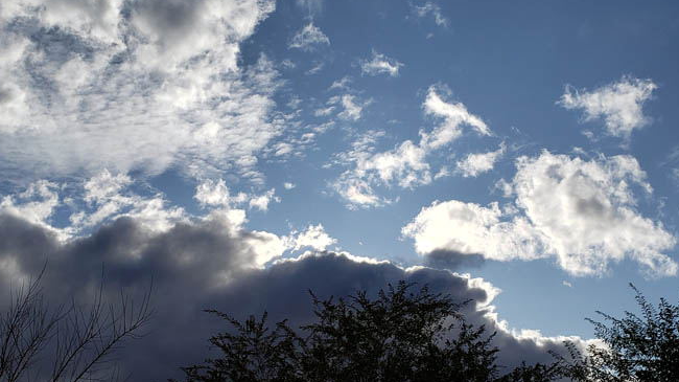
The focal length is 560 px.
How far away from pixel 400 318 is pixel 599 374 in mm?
6107

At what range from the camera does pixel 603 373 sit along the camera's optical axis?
17183 millimetres

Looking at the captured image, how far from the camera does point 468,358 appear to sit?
55.4 ft

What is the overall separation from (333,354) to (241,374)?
294 cm

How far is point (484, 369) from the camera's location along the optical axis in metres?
16.6

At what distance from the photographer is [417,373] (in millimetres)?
16147

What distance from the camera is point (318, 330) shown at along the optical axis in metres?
18.3

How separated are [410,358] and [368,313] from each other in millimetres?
2209

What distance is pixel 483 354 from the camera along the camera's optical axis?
17.3m

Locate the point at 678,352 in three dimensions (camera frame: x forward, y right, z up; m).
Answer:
(15.28, 8.94, -4.32)

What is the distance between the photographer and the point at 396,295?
19.1 metres

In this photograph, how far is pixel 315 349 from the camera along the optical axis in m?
17.4

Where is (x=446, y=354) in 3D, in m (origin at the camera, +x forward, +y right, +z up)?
(16.96, 3.23, -5.01)

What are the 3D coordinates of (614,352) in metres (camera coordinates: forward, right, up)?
(17.01, 8.16, -4.85)

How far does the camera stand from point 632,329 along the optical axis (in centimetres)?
1695
